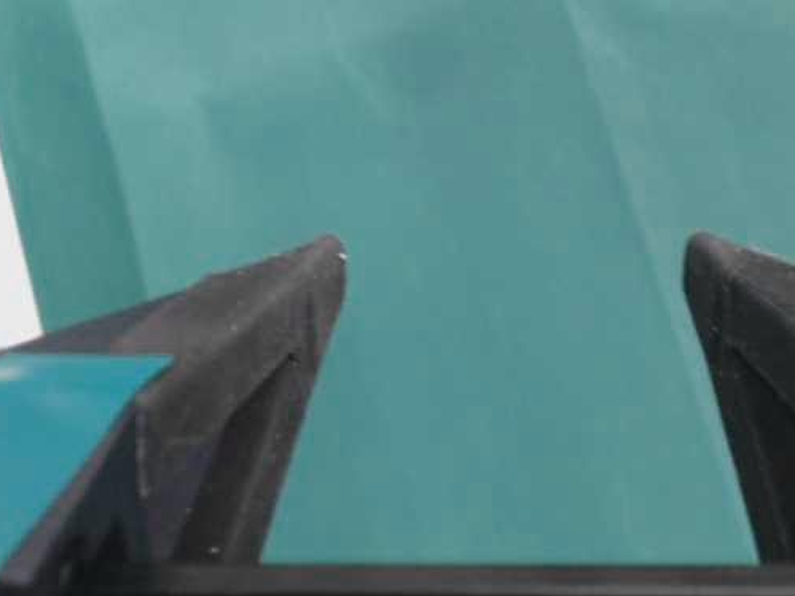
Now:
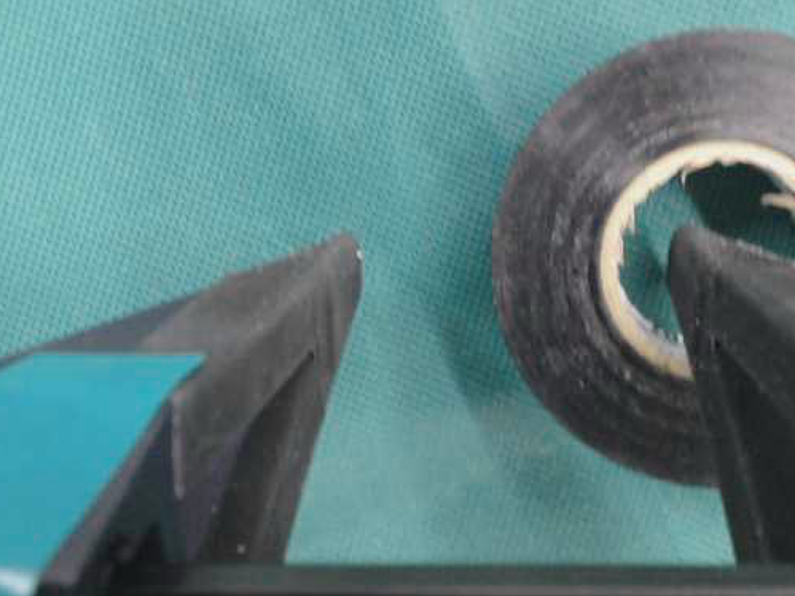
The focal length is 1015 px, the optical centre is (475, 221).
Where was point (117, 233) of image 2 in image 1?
out of view
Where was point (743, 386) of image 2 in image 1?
on the gripper
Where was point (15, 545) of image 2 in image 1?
on the gripper
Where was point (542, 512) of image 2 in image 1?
out of view
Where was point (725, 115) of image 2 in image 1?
out of view
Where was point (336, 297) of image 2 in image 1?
moved
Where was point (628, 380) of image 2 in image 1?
out of view
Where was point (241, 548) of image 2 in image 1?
on the gripper
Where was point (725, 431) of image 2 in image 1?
on the gripper
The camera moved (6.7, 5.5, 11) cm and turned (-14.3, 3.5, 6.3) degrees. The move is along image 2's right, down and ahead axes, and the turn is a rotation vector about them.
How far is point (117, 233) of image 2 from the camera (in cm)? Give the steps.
In image 1: out of view, so can't triangulate
Depth ≈ 17.9 cm
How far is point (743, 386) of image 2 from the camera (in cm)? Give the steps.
In image 1: it moves with the camera, so can't triangulate
Depth ≈ 13.3 cm
